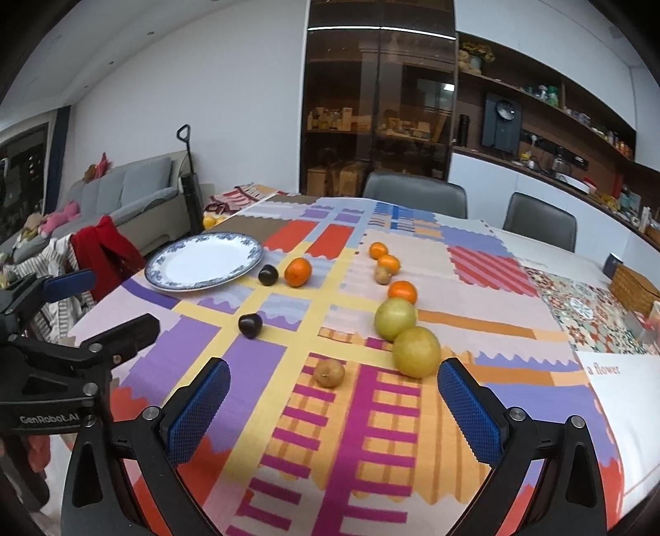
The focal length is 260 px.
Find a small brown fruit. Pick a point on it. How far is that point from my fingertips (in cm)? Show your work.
Where the fingertips would meet: pixel (336, 354), depth ~ 12.9 cm
Small brown fruit: pixel (328, 373), depth ~ 21.5 cm
Ahead = object depth - fingertip depth = 21.5 - 12.9 = 8.6 cm
Right of the fingertips ~ -0.6 cm
Down from the fingertips ~ 4.2 cm
Straight-line distance = sqrt(ahead**2 + right**2 + down**2) = sqrt(8.6**2 + (-0.6)**2 + 4.2**2) = 9.6 cm
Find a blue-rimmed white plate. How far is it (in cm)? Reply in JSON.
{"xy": [204, 266], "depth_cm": 39.2}
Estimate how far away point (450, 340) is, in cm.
28.2
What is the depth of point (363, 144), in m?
1.292
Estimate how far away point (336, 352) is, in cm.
26.3
